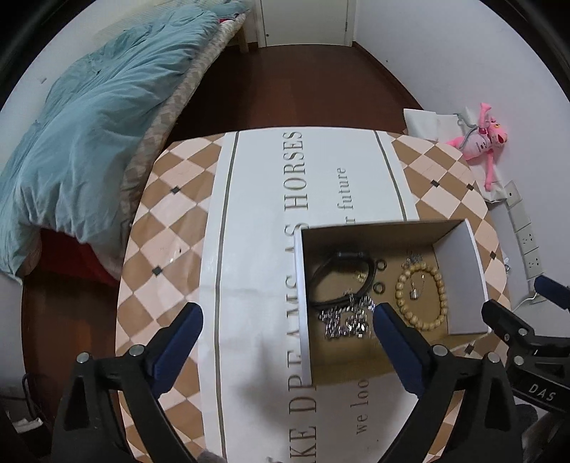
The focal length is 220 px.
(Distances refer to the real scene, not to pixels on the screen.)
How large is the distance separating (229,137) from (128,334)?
1.063 feet

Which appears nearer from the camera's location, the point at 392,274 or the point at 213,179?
the point at 392,274

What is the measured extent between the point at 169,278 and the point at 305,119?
1.024m

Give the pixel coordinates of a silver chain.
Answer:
[346,318]

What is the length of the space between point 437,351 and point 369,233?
0.132 meters

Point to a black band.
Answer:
[341,278]

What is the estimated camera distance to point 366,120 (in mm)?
968

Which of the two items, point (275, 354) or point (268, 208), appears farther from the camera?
point (268, 208)

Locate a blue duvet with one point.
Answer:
[86, 128]

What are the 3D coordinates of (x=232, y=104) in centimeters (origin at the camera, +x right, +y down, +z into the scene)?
(-32.0, -80.7, 106.7)

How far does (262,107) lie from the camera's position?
1034 mm

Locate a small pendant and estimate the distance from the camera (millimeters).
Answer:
(413,293), 207 millimeters

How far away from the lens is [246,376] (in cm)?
18.9

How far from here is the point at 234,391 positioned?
0.598 ft

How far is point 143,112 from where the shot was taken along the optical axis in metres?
0.312

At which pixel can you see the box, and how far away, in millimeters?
(460,285), 178 millimeters

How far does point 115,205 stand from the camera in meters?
0.263

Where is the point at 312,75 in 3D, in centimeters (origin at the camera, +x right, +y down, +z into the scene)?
(17.7, -114.9, 118.2)

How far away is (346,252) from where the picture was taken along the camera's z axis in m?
0.201

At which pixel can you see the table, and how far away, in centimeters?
(171, 228), 25.7 centimeters

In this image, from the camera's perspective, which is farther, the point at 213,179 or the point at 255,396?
the point at 213,179

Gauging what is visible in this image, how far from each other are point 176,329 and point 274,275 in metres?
0.151

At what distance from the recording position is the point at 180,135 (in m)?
0.984
